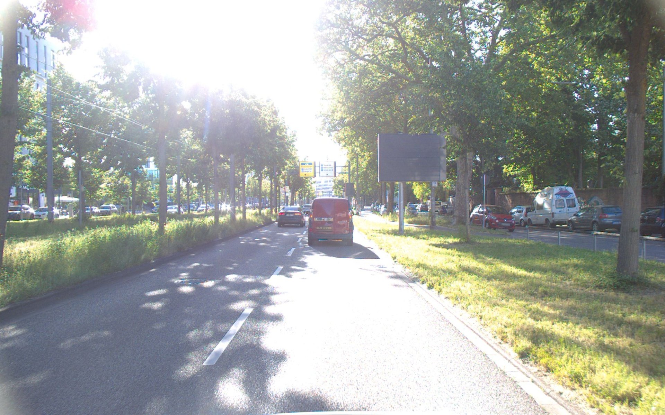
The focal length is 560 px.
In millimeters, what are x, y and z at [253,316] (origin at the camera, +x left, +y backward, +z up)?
(1189, -7860, -1513)

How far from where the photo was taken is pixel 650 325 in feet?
22.0

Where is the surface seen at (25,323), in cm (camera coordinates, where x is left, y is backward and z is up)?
(407, -729, -148)

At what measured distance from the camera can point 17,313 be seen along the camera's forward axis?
7.51m

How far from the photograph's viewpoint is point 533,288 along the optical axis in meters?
10.1

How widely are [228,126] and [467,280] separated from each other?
68.1ft

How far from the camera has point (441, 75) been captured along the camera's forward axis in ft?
62.8

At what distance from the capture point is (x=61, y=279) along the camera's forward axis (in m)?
9.46

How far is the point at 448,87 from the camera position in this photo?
19.6m

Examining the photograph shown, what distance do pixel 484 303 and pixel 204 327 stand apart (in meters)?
3.99

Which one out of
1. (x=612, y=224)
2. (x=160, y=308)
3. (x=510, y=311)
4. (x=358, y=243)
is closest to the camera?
(x=510, y=311)

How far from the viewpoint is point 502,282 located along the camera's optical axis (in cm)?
1084

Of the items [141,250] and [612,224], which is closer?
[141,250]

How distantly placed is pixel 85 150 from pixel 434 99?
2872cm

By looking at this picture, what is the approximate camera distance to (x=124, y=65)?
17.9 m

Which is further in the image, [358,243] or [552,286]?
[358,243]

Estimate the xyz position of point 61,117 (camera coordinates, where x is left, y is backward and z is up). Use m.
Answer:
(17.99, -36.33, 5.36)

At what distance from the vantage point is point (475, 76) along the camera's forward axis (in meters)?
19.2

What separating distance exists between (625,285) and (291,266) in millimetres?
7819

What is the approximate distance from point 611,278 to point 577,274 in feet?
6.79

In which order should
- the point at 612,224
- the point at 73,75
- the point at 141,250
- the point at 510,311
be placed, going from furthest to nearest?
the point at 73,75 > the point at 612,224 > the point at 141,250 > the point at 510,311

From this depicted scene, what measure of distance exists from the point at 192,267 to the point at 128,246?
167 centimetres

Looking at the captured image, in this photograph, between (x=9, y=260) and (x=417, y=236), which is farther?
(x=417, y=236)
